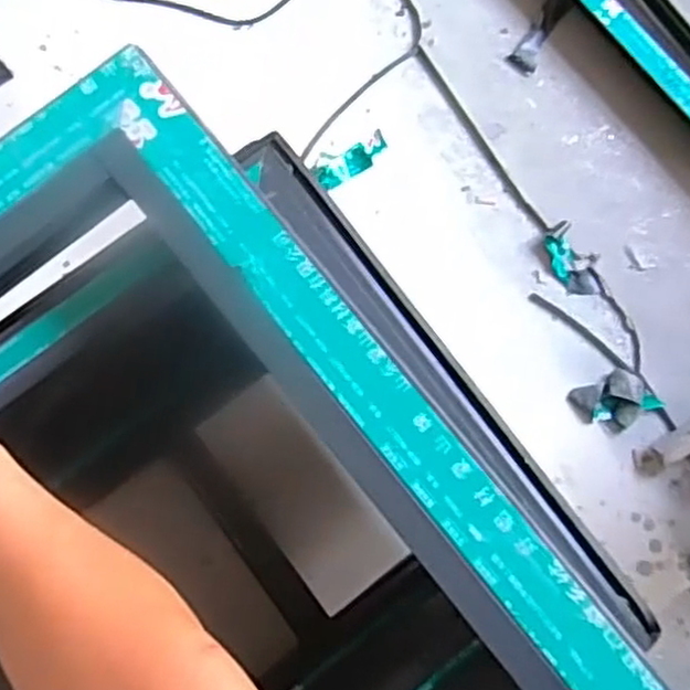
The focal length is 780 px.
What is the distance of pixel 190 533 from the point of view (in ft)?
3.94

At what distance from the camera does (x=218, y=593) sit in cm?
119.9

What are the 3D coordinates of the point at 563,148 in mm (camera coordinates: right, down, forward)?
(376, -345, 1356)

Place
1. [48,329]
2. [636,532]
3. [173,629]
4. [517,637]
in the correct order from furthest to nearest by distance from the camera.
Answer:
[636,532] > [48,329] > [517,637] > [173,629]

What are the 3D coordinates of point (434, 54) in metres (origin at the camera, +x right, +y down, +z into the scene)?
(0.155, -0.515, 1.351)

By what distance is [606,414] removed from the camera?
51.58 inches

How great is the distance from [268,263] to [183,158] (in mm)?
90

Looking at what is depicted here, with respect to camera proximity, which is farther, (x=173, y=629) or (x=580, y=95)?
(x=580, y=95)

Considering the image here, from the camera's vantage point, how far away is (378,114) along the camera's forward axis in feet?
4.40

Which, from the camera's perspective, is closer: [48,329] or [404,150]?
[48,329]

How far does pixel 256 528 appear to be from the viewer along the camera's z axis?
1.19 metres

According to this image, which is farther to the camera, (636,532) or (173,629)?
(636,532)

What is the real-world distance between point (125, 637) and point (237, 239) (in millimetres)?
255

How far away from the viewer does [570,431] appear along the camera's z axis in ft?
4.31

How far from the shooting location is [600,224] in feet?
4.46

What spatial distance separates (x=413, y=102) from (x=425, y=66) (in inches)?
2.64

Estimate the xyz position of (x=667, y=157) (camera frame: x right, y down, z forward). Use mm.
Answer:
(559, -331, 1375)

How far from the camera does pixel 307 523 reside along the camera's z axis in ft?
3.88

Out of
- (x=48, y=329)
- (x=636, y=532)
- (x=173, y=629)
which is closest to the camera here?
(x=173, y=629)

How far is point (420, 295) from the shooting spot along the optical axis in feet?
4.44

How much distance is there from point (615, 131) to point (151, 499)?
99.5cm

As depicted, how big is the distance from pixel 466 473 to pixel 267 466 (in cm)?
72.7

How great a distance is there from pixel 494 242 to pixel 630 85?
1.235 feet
